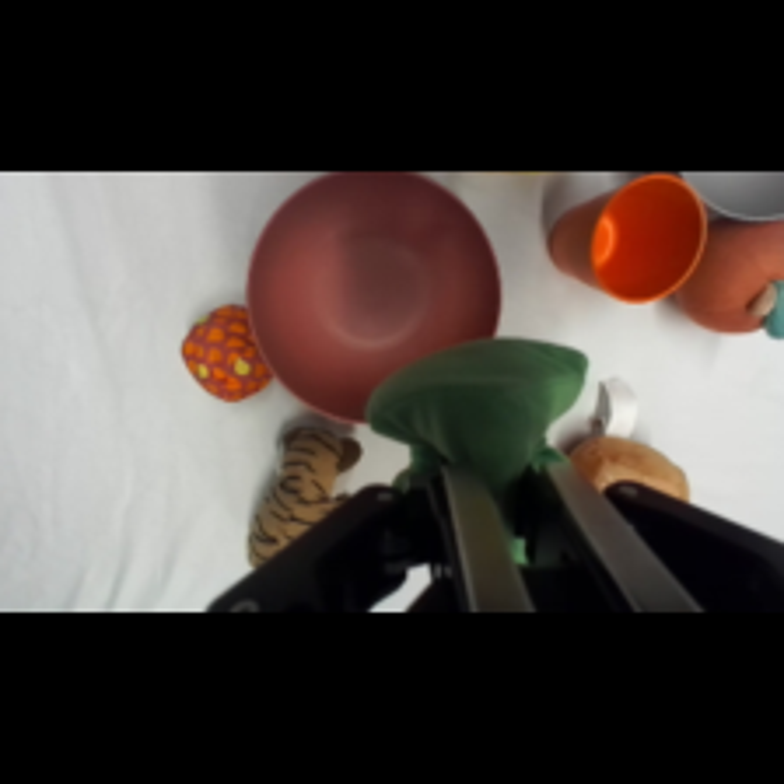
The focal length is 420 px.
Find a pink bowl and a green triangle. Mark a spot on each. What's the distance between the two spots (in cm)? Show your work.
Pink bowl: at (372, 281), depth ~ 34.1 cm
Green triangle: at (481, 400), depth ~ 12.6 cm
Difference across the image ~ 10.4 cm
Depth difference = 34.1 - 12.6 = 21.5 cm
Distance = sqrt(difference across the image**2 + depth difference**2) = sqrt(10.4**2 + 21.5**2) = 23.9 cm
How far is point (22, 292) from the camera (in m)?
0.317
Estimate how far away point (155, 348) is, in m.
0.341
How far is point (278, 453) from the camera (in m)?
0.382
